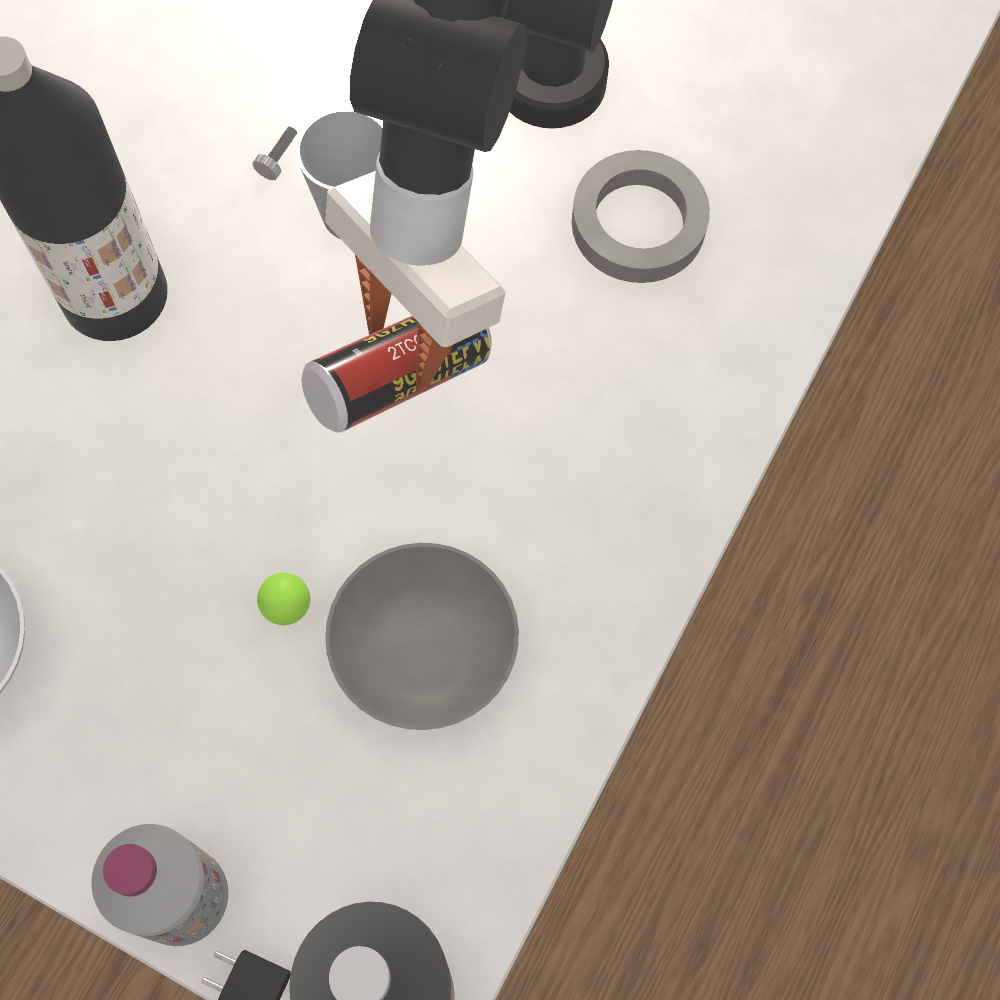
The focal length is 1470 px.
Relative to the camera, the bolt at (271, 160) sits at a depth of 124.0 cm.
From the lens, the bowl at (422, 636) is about 111.7 cm away.
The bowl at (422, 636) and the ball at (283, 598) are 10.9 cm apart.
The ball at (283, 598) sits 109.0 cm from the camera.
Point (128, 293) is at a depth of 115.0 cm.
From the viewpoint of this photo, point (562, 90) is 125.5 cm away.
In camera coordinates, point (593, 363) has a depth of 120.4 cm.
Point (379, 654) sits 111.2 cm from the camera.
